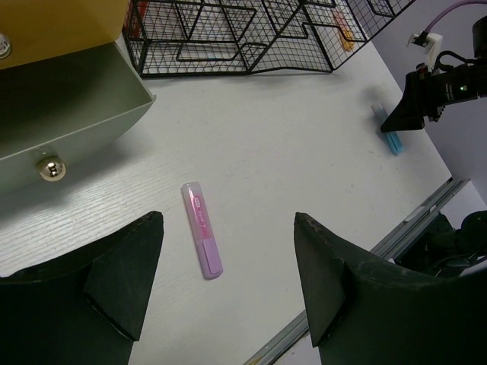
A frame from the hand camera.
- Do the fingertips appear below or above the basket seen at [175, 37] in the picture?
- Below.
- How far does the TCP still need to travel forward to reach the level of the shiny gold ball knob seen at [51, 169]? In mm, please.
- 91 millimetres.
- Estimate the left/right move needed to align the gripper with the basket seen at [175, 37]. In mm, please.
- Left 91 millimetres.
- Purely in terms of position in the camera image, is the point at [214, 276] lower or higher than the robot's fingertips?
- Lower.
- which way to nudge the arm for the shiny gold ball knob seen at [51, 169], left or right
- Left.
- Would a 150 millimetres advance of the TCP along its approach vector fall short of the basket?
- Yes.
